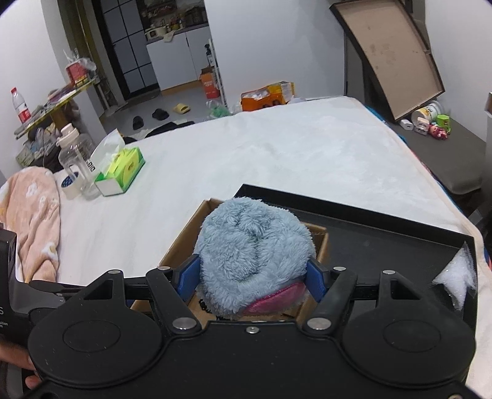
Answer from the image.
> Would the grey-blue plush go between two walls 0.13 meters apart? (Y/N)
Y.
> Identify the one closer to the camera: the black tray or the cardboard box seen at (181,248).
The cardboard box.
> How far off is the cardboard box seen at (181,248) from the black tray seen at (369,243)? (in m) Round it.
Approx. 0.27 meters.
